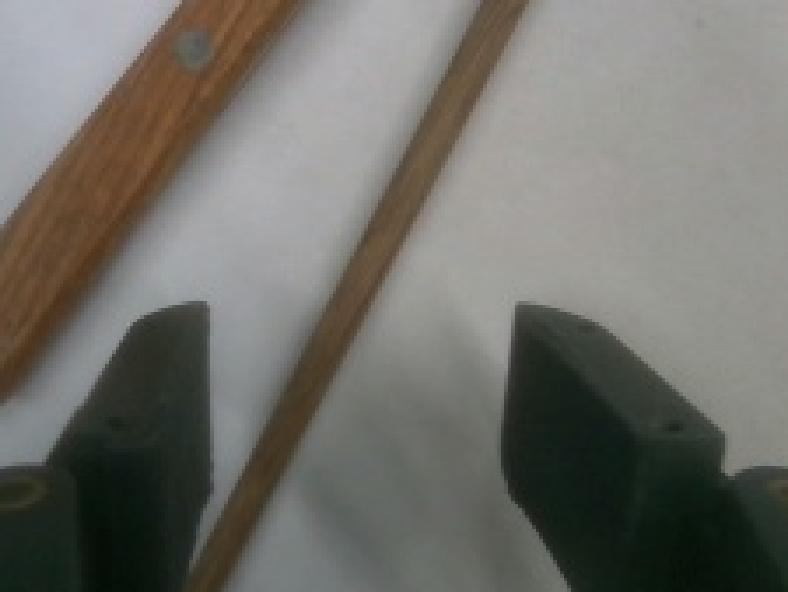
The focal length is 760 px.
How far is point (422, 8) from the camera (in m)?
0.12
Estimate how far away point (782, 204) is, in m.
0.12
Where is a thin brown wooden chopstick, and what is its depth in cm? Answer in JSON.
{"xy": [334, 334], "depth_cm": 11.8}
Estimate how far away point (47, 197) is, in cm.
11.3
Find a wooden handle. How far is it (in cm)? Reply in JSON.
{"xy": [8, 303], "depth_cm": 11.3}
